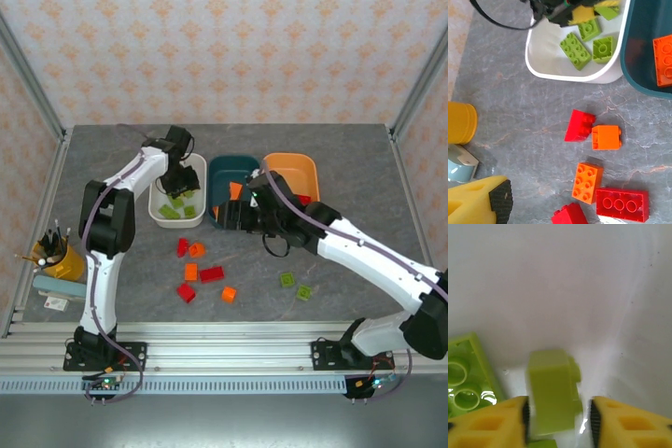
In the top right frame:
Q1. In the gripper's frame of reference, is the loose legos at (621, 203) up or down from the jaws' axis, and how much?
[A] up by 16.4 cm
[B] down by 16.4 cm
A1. [B] down by 16.4 cm

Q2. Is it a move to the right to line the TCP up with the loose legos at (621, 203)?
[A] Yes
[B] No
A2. [A] Yes

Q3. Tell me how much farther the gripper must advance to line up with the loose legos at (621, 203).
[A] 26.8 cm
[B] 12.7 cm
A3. [B] 12.7 cm

